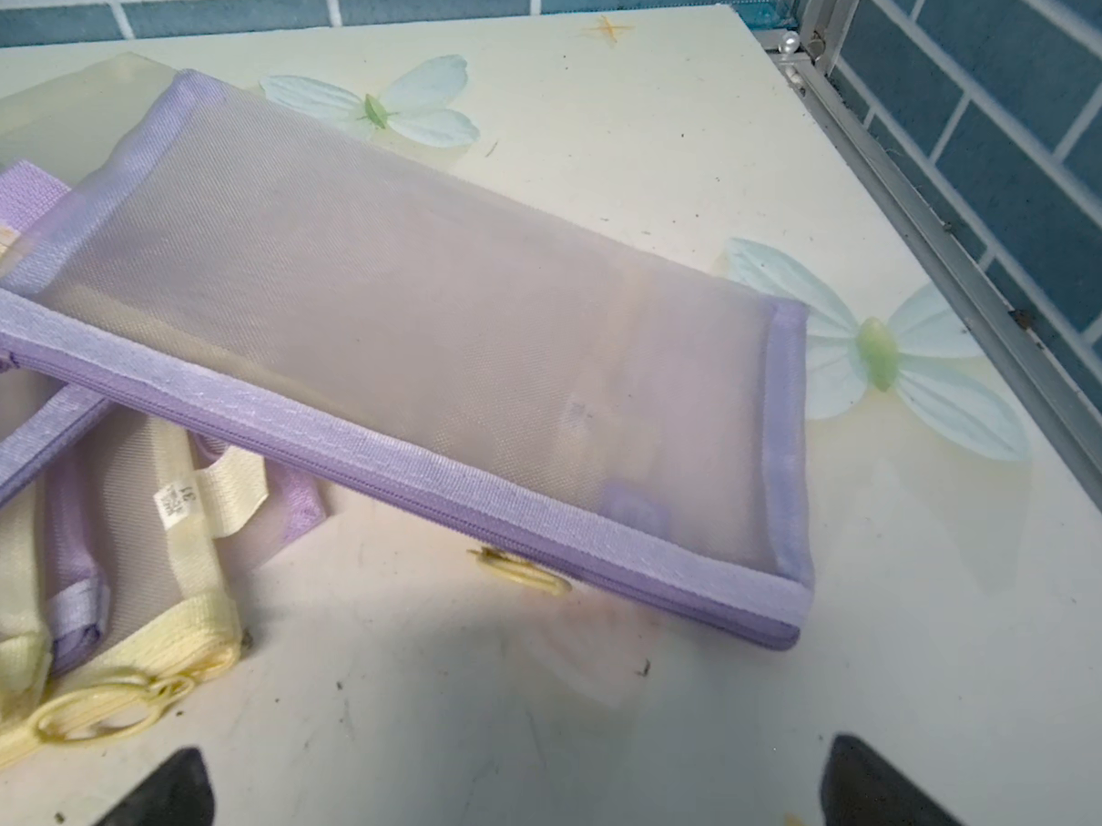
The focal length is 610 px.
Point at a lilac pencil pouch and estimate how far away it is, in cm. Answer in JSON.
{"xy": [282, 288], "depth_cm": 18.1}
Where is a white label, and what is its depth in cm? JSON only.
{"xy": [178, 496], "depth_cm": 16.8}
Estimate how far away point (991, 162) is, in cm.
30.5
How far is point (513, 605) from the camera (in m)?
0.166
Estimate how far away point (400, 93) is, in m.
0.321
